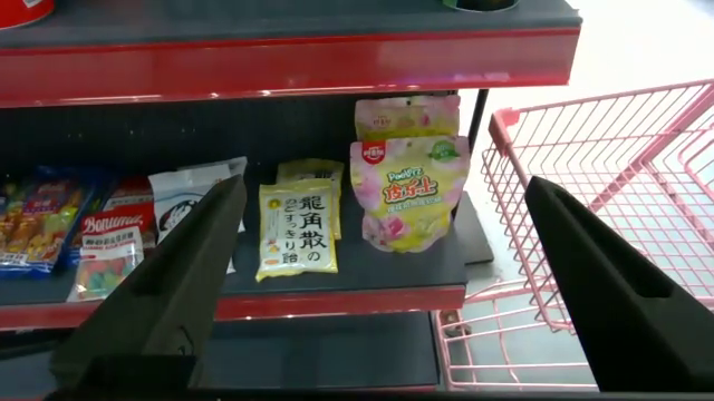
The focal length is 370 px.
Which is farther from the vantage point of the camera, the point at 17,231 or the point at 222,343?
the point at 222,343

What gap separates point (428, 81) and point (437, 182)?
10.80 inches

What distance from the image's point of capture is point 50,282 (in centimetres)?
59.8

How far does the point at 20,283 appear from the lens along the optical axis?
59.7 cm

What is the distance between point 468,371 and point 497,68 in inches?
32.76

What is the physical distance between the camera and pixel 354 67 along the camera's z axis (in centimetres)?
26.4

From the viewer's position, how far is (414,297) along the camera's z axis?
58.3cm

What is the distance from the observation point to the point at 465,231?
1.204 meters

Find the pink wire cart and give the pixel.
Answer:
[625, 191]

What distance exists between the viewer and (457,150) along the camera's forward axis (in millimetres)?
521

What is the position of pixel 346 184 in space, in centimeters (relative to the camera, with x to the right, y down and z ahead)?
(-1.9, -3.3, 71.6)

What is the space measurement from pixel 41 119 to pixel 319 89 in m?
0.668

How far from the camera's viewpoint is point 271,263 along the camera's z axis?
590 millimetres

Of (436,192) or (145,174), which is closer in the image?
(436,192)

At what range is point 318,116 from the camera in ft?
2.196

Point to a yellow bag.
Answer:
(298, 227)

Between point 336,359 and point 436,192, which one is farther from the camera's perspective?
point 336,359

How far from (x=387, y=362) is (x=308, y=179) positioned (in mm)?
495

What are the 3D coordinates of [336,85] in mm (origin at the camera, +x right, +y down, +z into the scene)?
(-14, -85, 268)
